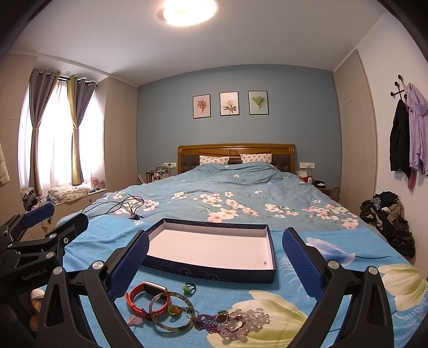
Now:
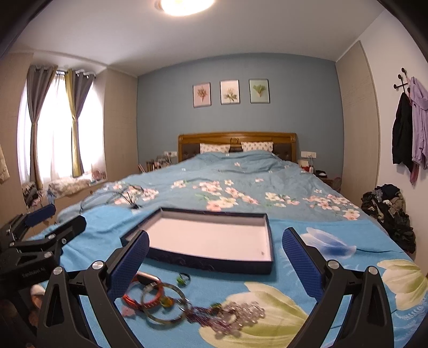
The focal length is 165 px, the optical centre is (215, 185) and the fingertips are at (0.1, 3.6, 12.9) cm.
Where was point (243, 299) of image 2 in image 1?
[248, 306]
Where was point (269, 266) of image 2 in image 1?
[271, 275]
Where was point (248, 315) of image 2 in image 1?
[254, 320]
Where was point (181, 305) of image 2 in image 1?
[188, 313]
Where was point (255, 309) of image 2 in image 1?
[260, 315]
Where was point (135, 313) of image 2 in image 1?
[142, 321]
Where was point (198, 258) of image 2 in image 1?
[202, 268]
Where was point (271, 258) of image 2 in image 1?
[274, 267]
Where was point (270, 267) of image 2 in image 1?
[272, 276]
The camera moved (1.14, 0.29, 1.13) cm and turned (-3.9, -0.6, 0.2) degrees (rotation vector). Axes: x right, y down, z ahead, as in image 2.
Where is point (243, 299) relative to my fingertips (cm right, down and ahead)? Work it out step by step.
Match in image 1: (248, 306)
Lens distortion: too large to triangulate
Estimated depth ≈ 19.0 cm
Right of the camera ≈ 4.0 cm
Down from the camera ≈ 16.1 cm
From the fingertips = (right, down, depth) - fingertips = (4.0, 16.1, 19.0) - (0.1, 3.6, 12.9) = (3.9, 12.5, 6.1) cm
Between the fingers? no
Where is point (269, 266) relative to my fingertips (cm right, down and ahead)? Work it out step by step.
Match in image 1: (271, 275)
Lens distortion: too large to triangulate
Estimated depth ≈ 22.8 cm
Right of the camera ≈ 8.6 cm
Down from the camera ≈ 12.7 cm
From the fingertips = (right, down, depth) - fingertips = (8.6, 12.7, 22.8) - (0.1, 3.6, 12.9) = (8.5, 9.1, 9.9) cm
Between the fingers? no
